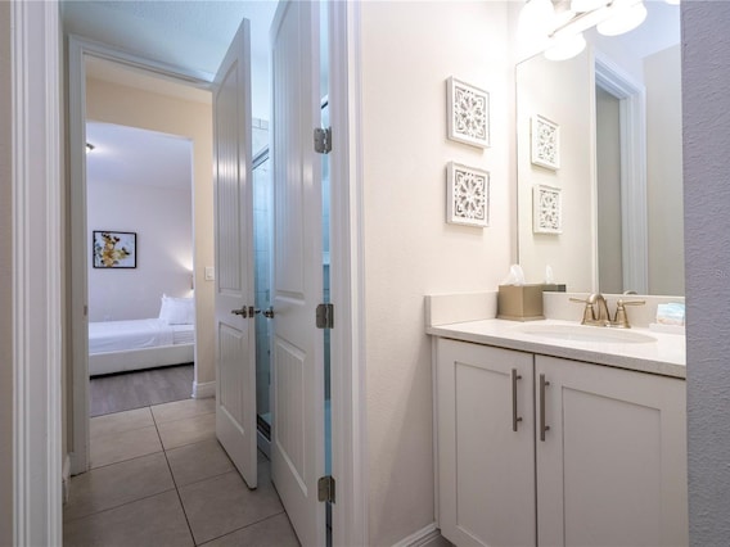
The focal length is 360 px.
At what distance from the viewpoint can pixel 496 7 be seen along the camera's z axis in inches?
67.7

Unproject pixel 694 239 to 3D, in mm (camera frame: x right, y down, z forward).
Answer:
(407, -42, 465)

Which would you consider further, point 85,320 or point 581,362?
point 85,320

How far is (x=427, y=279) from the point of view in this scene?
1386 mm

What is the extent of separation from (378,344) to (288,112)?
1.04 m

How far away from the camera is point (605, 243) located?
4.99 feet

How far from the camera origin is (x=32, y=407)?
2.33 ft

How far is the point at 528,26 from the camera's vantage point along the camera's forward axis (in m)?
1.61

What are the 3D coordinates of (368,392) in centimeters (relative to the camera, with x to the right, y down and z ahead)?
(1, 40, 121)

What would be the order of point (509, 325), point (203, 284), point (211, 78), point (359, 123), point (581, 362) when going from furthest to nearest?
point (203, 284) → point (211, 78) → point (509, 325) → point (359, 123) → point (581, 362)

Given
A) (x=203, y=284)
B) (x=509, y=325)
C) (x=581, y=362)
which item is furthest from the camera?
(x=203, y=284)

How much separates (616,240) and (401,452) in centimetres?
119

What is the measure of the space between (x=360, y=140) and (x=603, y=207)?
1075 mm

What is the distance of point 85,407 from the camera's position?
6.34 feet

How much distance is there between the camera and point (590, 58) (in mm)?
1569

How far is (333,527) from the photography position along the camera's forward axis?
48.6 inches

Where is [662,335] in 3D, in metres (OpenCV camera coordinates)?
(0.98, 0.21, 1.24)

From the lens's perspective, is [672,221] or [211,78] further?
[211,78]

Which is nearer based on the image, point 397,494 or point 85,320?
point 397,494

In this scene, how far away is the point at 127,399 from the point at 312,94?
118 inches

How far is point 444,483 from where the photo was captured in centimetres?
133

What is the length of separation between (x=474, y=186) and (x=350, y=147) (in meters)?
0.63

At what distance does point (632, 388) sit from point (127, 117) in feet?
11.2
